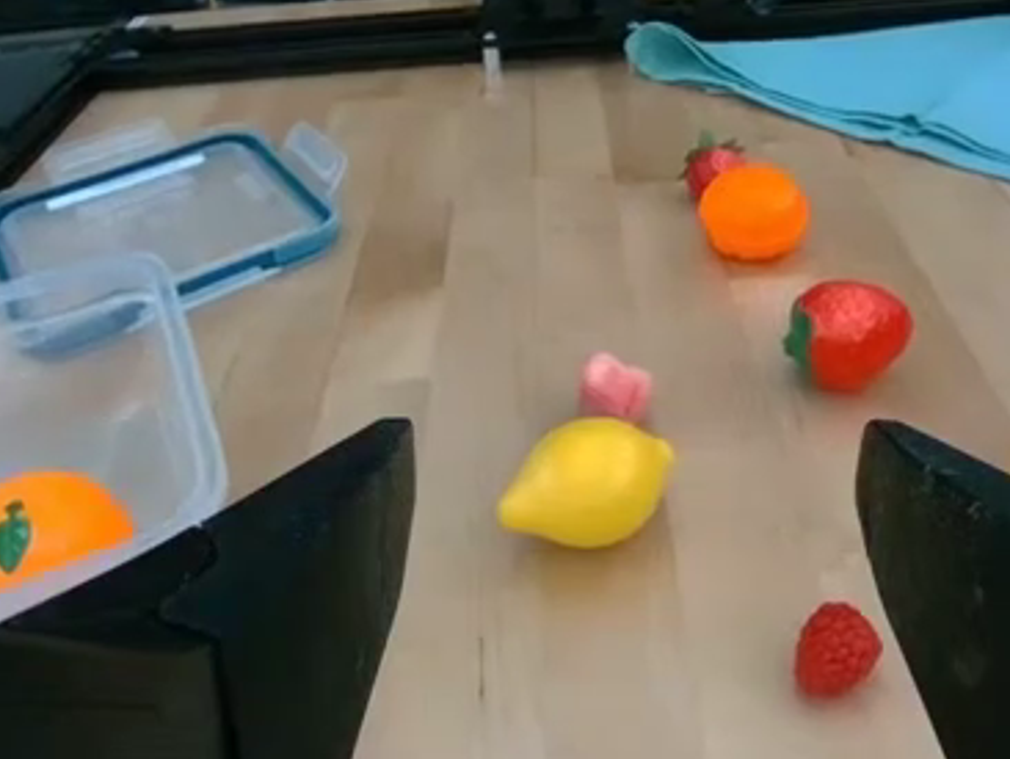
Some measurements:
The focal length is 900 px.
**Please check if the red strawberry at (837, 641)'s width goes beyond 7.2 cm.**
no

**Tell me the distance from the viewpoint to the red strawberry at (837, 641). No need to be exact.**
roughly 26 cm

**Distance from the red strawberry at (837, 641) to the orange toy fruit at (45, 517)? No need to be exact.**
roughly 24 cm

